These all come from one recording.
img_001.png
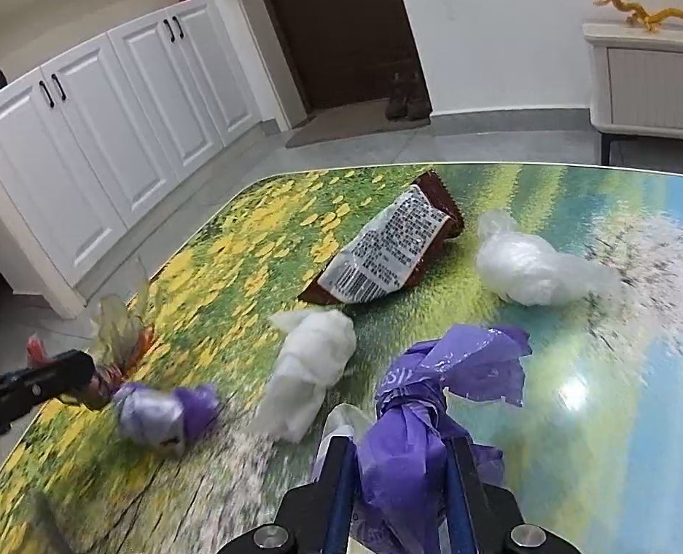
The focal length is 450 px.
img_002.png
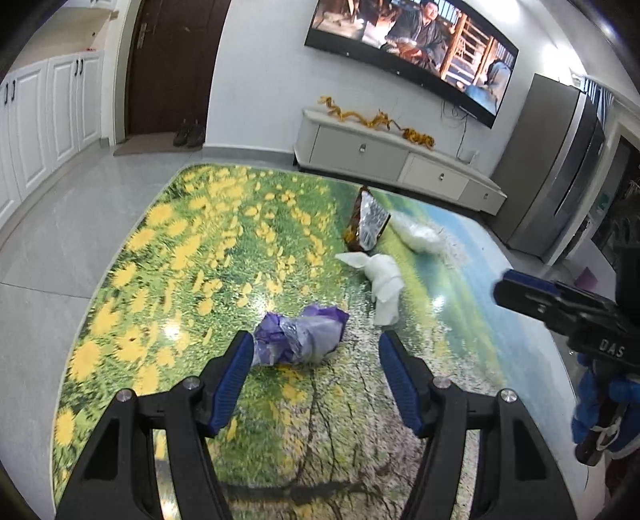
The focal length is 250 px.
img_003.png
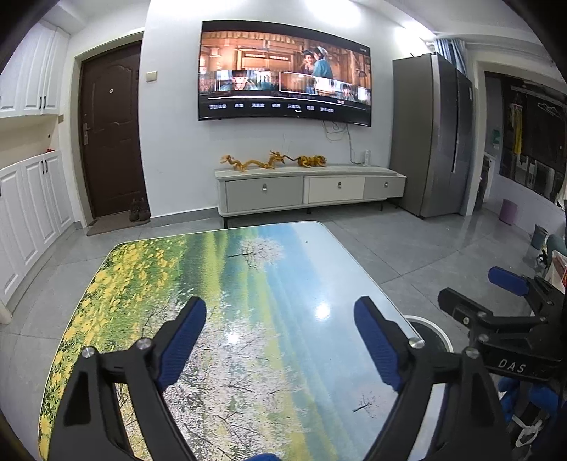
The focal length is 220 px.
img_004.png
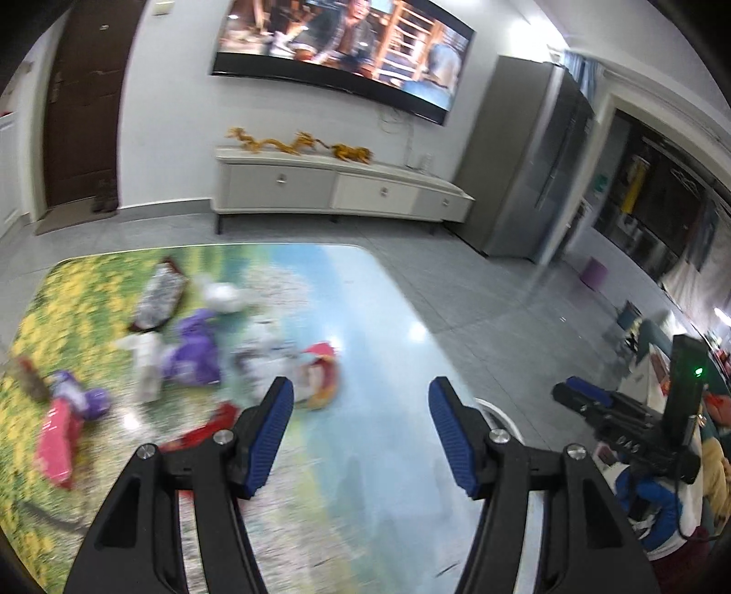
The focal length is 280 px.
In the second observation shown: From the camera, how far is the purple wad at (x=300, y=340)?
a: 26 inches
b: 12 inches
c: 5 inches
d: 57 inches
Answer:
c: 5 inches
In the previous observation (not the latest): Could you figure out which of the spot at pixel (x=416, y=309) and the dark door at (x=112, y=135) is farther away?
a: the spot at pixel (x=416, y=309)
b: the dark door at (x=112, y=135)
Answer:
b: the dark door at (x=112, y=135)
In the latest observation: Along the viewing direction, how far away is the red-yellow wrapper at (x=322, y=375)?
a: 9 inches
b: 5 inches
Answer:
a: 9 inches
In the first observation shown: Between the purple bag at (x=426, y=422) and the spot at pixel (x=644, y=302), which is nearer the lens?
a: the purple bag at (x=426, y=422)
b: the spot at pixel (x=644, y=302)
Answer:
a: the purple bag at (x=426, y=422)
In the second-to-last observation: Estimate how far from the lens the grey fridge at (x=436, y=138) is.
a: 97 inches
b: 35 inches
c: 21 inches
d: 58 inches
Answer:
d: 58 inches
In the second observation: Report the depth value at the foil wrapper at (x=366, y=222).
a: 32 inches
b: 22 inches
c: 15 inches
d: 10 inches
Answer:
d: 10 inches
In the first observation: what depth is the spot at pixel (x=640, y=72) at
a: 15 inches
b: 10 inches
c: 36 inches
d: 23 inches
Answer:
c: 36 inches
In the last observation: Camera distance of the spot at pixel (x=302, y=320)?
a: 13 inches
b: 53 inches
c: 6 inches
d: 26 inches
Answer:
a: 13 inches
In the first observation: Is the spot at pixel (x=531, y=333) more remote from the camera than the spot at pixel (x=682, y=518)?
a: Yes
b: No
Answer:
a: Yes
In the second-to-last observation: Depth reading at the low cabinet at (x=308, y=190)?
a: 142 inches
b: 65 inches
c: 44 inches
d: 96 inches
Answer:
b: 65 inches
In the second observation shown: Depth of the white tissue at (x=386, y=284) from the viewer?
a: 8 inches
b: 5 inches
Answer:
a: 8 inches
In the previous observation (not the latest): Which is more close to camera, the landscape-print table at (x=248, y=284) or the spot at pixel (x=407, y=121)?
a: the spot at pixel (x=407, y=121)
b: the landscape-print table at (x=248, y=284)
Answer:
b: the landscape-print table at (x=248, y=284)
